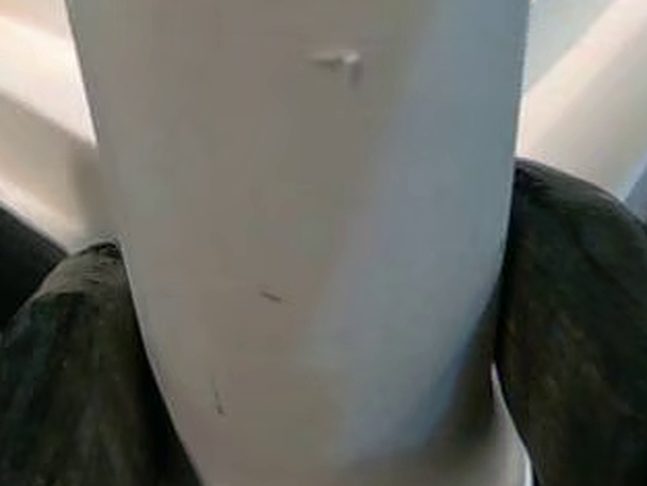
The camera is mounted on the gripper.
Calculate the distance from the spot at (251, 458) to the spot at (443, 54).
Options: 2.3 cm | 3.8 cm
3.8 cm
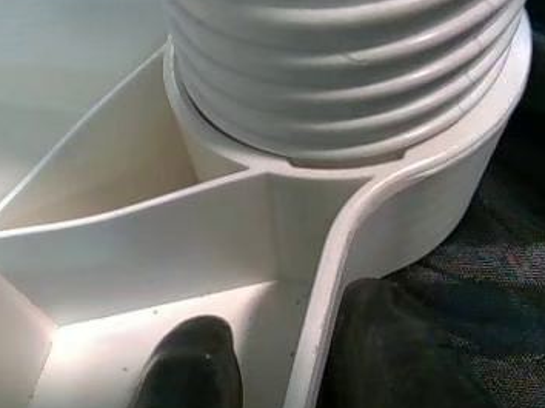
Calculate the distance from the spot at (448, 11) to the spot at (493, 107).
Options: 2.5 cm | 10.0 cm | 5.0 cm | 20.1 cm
2.5 cm
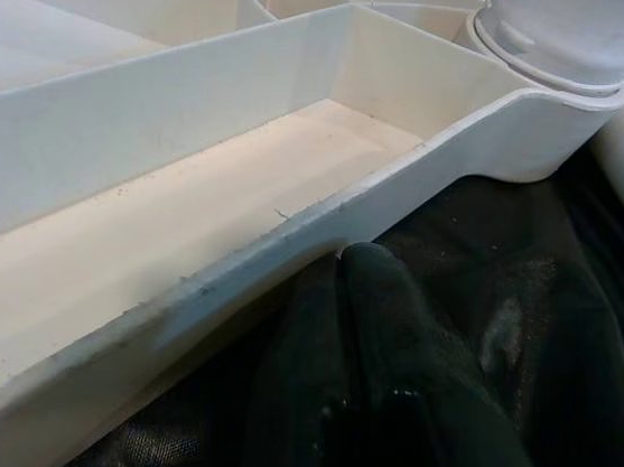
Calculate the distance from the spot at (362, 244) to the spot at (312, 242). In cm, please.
0.9 cm
